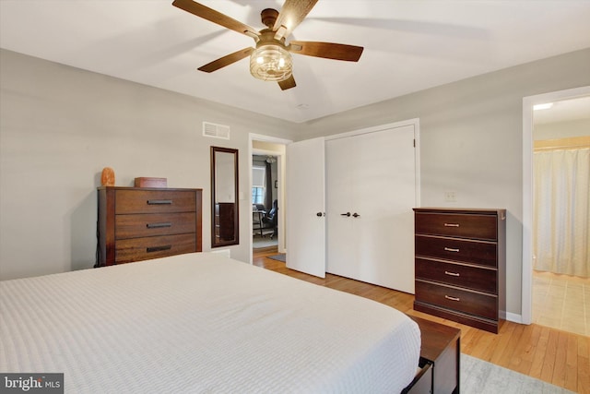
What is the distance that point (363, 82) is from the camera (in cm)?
286

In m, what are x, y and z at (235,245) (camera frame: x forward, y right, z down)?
(3.66, -0.82, 0.67)

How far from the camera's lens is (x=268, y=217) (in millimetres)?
7816

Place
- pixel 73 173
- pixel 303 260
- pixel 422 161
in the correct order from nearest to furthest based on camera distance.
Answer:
pixel 73 173
pixel 422 161
pixel 303 260

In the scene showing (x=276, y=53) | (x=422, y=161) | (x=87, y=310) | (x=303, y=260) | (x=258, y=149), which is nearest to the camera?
(x=87, y=310)

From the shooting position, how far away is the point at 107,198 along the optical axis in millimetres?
2240

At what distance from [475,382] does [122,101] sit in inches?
150

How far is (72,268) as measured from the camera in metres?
2.49

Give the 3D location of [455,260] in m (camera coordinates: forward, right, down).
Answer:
(2.54, 1.53, 0.61)

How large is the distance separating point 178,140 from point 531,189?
3.69 metres

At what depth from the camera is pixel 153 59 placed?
2.37 metres

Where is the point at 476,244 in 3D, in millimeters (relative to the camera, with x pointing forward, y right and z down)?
(2412, 1641, 426)

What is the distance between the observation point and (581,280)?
3.60 m

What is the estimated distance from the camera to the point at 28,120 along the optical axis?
7.53ft

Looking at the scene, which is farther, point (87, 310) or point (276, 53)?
point (276, 53)

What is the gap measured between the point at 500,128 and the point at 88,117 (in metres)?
4.01

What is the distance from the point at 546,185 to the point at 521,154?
218 cm

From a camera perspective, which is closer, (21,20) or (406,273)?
(21,20)

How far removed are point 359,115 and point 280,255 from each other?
308 centimetres

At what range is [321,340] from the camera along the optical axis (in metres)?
0.85

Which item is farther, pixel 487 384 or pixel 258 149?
pixel 258 149

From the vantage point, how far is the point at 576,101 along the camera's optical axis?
10.2 feet

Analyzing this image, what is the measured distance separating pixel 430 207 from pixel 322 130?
1.99 m
